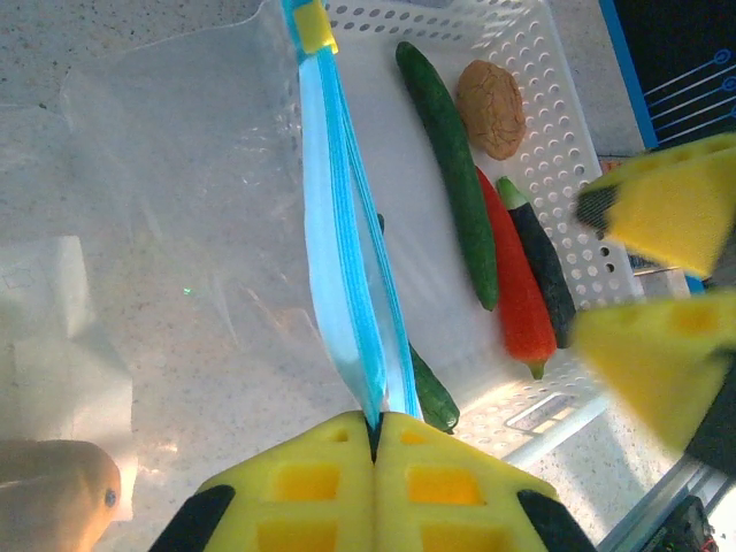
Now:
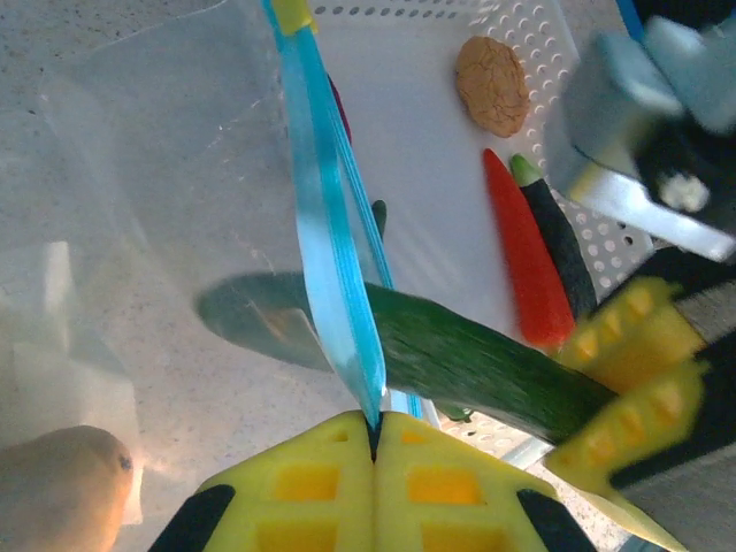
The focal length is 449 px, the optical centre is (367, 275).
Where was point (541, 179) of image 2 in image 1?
[527, 203]
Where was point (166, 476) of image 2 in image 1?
[156, 476]
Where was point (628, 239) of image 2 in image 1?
[610, 266]
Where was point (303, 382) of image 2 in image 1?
[295, 388]
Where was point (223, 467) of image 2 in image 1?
[219, 468]
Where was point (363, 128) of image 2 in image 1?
[367, 142]
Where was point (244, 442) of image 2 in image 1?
[235, 444]
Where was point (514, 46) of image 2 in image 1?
[514, 72]
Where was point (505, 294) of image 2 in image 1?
[490, 312]
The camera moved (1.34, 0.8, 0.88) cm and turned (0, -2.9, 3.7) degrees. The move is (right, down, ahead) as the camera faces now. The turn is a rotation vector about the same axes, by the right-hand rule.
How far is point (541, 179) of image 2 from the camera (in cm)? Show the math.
In image 1: (527, 203)
Lens distortion: small
Without the rotation = (527, 203) rotated by (0, 2.9, -3.7) degrees = (548, 190)
Disparity in y = 190 - 179 = 11 px
Pixels from centre = 190 - 275 = -85 px
Depth = (focal length × move down - pixels from centre × move ahead) / disparity = (449 × 0.8 - (-85) × 0.88) / 11 = (359.2 - (-74.8)) / 11 = 434 / 11 = 39.5 cm
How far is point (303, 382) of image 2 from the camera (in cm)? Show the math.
In image 1: (295, 388)
Lens distortion: small
Without the rotation = (295, 388) rotated by (0, 2.9, -3.7) degrees = (325, 391)
Disparity in x = 325 - 303 = 22 px
Pixels from centre = 325 - 367 = -42 px
Depth = (focal length × move right - pixels from centre × move ahead) / disparity = (449 × 1.34 - (-42) × 0.88) / 22 = (601.66 - (-36.96)) / 22 = 638.62 / 22 = 29.0 cm
